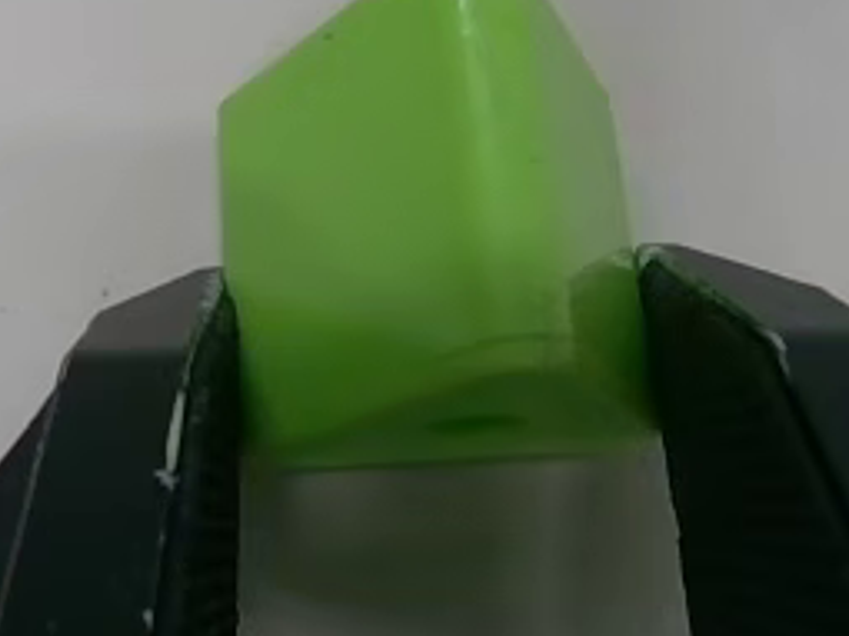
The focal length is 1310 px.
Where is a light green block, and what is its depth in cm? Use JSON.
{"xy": [434, 221], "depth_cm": 8.1}
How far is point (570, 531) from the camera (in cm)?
9.5
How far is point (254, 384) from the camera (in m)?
0.09
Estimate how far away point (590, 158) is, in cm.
9.3
